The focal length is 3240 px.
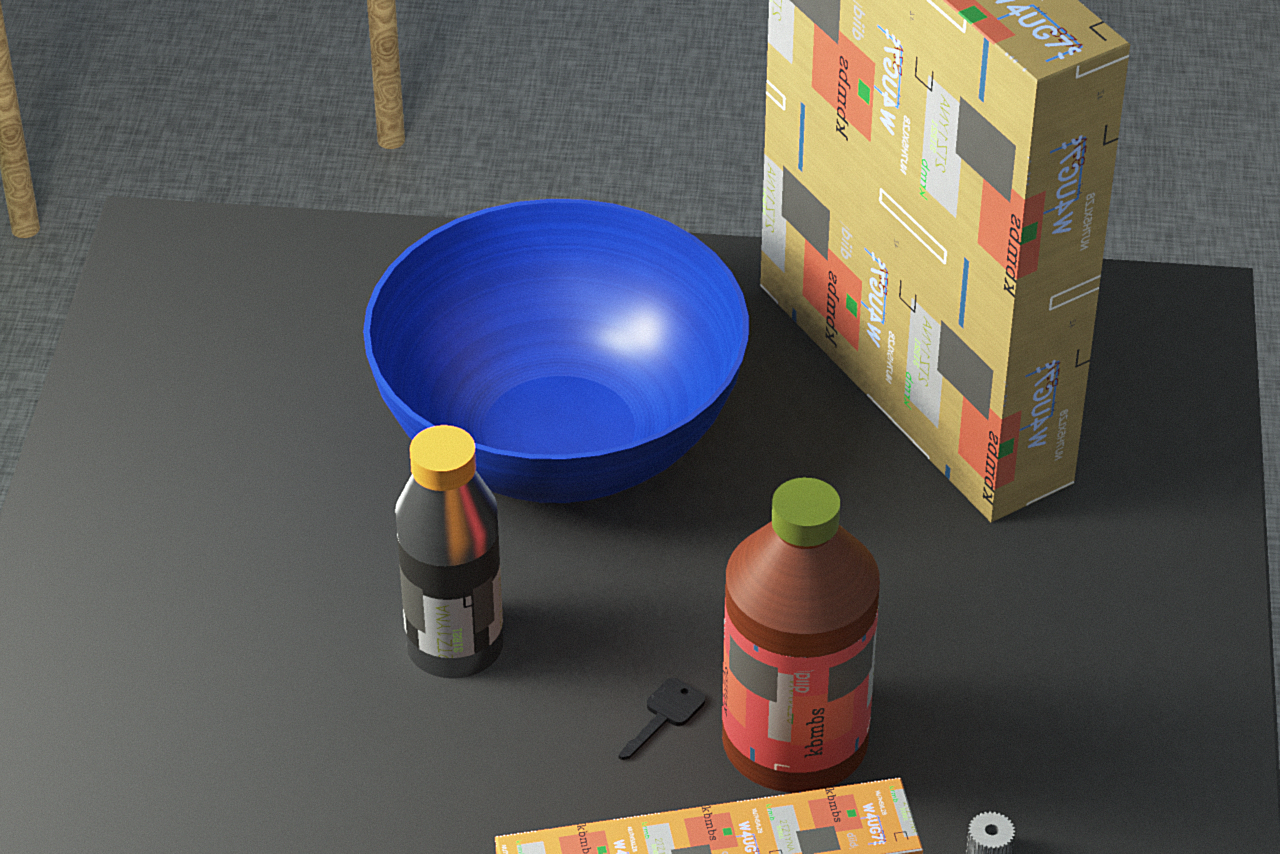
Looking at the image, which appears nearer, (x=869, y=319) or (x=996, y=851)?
(x=996, y=851)

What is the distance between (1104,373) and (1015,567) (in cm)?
15.4

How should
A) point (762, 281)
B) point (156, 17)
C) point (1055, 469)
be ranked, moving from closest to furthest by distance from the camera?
point (1055, 469) < point (762, 281) < point (156, 17)

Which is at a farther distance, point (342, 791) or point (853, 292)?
point (853, 292)

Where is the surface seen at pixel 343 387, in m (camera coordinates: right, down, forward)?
(-0.158, -0.021, 1.723)

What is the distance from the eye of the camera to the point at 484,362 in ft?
5.64

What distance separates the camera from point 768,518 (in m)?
1.65

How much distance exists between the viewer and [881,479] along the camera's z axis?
1673mm

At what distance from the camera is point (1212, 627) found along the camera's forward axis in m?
1.60

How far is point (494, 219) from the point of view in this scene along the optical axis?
5.608 ft

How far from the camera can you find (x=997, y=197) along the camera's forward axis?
1.52 metres

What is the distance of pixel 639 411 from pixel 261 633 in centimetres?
24.0

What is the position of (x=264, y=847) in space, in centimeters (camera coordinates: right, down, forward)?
(-17.4, 19.5, 150.2)

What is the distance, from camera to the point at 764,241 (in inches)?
69.03

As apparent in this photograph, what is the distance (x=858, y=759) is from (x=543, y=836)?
19.9 centimetres

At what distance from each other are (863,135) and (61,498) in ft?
1.48

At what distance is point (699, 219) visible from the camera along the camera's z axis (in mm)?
3218

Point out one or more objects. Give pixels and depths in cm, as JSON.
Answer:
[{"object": "bottle", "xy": [799, 645], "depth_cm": 145.2}, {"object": "key", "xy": [666, 711], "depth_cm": 155.7}]
